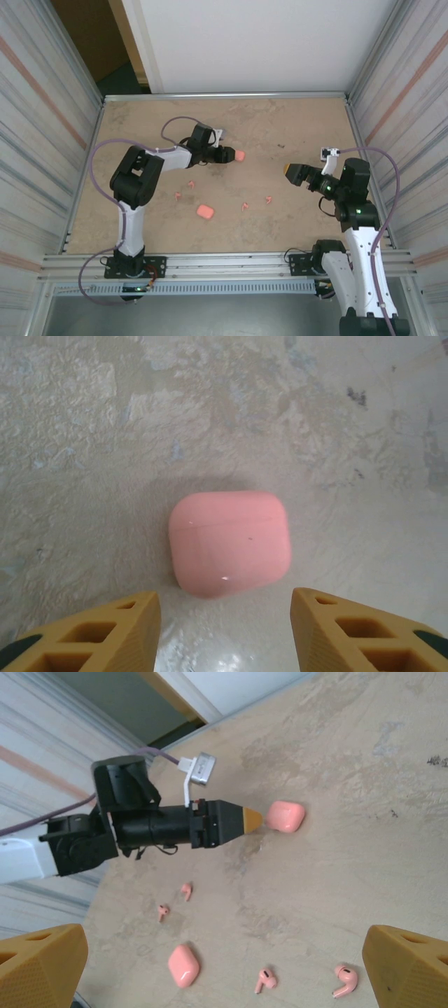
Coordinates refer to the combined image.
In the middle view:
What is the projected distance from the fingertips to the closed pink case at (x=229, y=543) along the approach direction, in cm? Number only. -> 2.3
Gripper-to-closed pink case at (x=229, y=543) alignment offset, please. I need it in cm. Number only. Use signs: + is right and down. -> 0.3, -0.8
